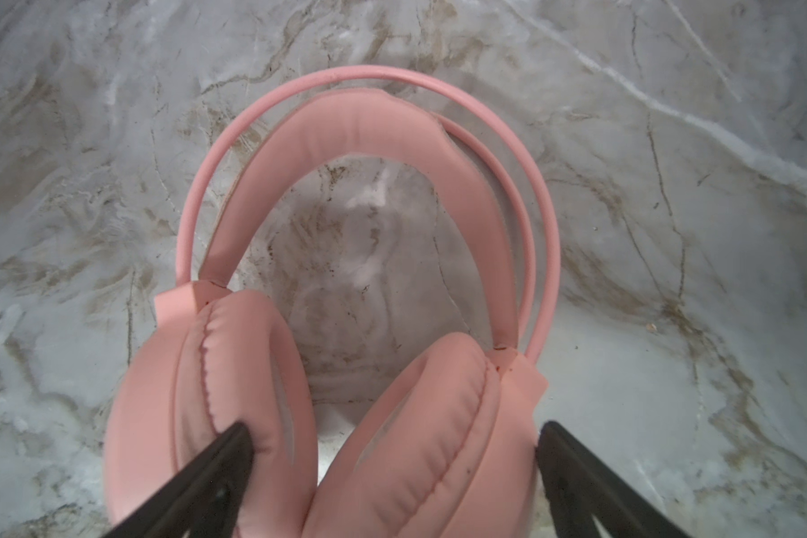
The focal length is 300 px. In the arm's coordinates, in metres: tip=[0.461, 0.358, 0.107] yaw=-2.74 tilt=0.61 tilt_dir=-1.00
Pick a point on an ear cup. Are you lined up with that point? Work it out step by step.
Ear cup: at (394, 490)
Going straight down, the gripper lands at: (391, 438)
Offset right in the picture ≈ 0.002 m
Offset up in the picture ≈ -0.006 m
Picture right, in the arm's axes = (cos(yaw), sin(yaw)) = (cos(-2.74), sin(-2.74)) = (-0.920, -0.391)
Picture up, in the arm's axes = (-sin(yaw), cos(yaw)) = (0.391, -0.920)
Move = offset right · picture right + offset up · picture up = 0.002 · (-0.920, -0.391) + (-0.006) · (0.391, -0.920) = (-0.004, 0.005) m
Goal = tip + move = (0.461, 0.358) + (-0.004, 0.005) = (0.457, 0.363) m
Length of the move = √((-0.004)² + 0.005²) = 0.006 m
Lined up (within 0.02 m)? 0.006 < 0.02, so yes
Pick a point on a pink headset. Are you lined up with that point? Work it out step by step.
Pink headset: at (433, 469)
Going straight down, the gripper lands at: (391, 438)
Offset right in the picture ≈ 0.013 m
Offset up in the picture ≈ -0.003 m
Picture right, in the arm's axes = (cos(yaw), sin(yaw)) = (cos(-2.74), sin(-2.74)) = (-0.920, -0.391)
Picture up, in the arm's axes = (-sin(yaw), cos(yaw)) = (0.391, -0.920)
Move = offset right · picture right + offset up · picture up = 0.013 · (-0.920, -0.391) + (-0.003) · (0.391, -0.920) = (-0.013, -0.002) m
Goal = tip + move = (0.461, 0.358) + (-0.013, -0.002) = (0.448, 0.356) m
Length of the move = √((-0.013)² + (-0.002)²) = 0.013 m
Lined up (within 0.02 m)? 0.013 < 0.02, so yes
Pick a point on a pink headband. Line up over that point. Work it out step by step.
Pink headband: at (362, 71)
Going straight down, the gripper lands at: (391, 438)
Offset right in the picture ≈ -0.026 m
Offset up in the picture ≈ 0.174 m
Picture right, in the arm's axes = (cos(yaw), sin(yaw)) = (cos(-2.74), sin(-2.74)) = (-0.920, -0.391)
Picture up, in the arm's axes = (-sin(yaw), cos(yaw)) = (0.391, -0.920)
Move = offset right · picture right + offset up · picture up = -0.026 · (-0.920, -0.391) + 0.174 · (0.391, -0.920) = (0.092, -0.150) m
Goal = tip + move = (0.461, 0.358) + (0.092, -0.150) = (0.553, 0.208) m
Length of the move = √(0.092² + (-0.150)²) = 0.176 m
Lined up to begin with (within 0.02 m)? 0.176 ≥ 0.02, so no
